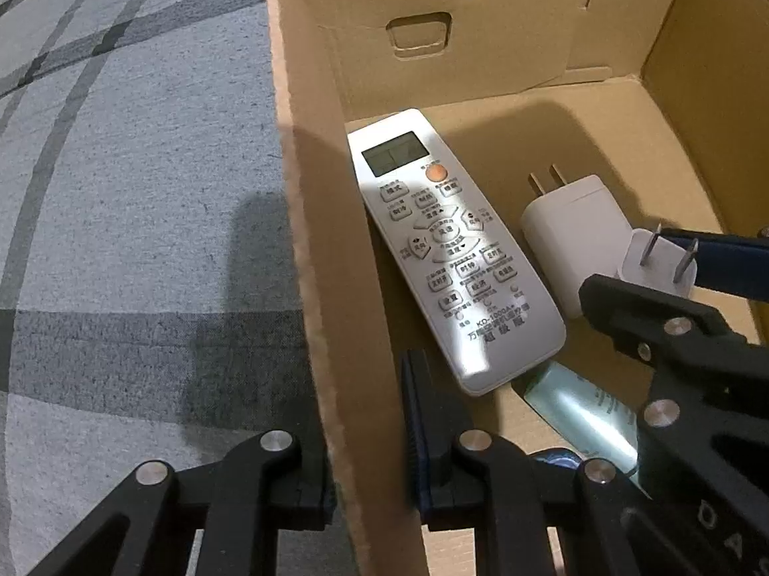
> If this image were displayed mirrored, would the part of the cardboard box at pixel x=608, y=46 show up on the left or right half?
left
> Someone sees this photo reflected in a mirror. Which half, right or left, should they look at to find the part of the cardboard box at pixel x=608, y=46?
left
